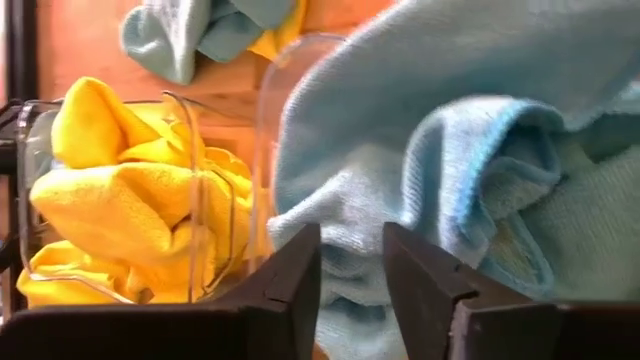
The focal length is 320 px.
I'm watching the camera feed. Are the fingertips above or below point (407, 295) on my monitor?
above
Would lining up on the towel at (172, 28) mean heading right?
no
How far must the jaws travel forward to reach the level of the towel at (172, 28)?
approx. 23.4 centimeters
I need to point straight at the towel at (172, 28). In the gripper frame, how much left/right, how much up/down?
left: 15.5 centimeters; up: 8.3 centimeters
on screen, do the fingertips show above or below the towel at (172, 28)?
below
